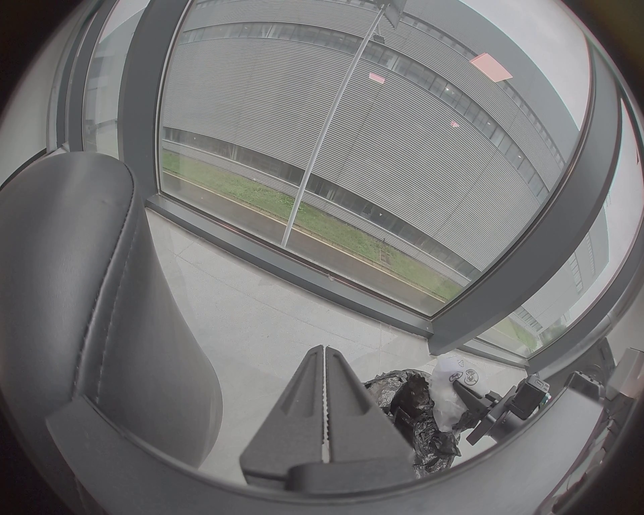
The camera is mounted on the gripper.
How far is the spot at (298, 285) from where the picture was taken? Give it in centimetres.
It's about 61.3 cm away.
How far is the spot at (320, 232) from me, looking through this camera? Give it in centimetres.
Approximately 57.2 cm.
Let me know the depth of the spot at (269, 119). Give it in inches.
The depth is 15.3 in.
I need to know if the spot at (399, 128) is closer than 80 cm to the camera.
Yep
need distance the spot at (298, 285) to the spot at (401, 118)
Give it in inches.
They're about 23.4 in apart.
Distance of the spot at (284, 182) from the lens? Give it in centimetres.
It's about 49.3 cm away.
